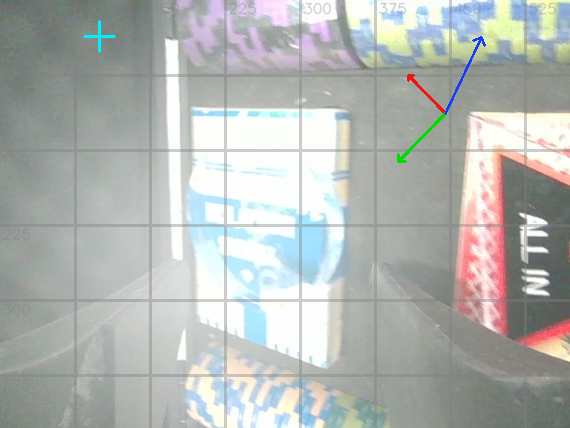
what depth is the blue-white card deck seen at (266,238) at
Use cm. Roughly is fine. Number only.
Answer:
17
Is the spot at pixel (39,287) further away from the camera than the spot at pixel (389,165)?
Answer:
yep
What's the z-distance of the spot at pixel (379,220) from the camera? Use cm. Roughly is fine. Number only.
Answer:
15
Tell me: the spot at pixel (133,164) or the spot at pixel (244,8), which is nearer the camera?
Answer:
spot at pixel (244,8)
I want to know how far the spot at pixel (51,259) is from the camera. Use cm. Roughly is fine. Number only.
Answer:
19
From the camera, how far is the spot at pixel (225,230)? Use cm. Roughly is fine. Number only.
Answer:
18
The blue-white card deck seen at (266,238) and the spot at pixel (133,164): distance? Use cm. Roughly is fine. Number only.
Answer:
8
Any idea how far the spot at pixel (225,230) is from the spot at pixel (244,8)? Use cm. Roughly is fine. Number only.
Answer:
8
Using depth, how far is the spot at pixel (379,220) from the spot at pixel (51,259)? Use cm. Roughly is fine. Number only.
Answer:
14
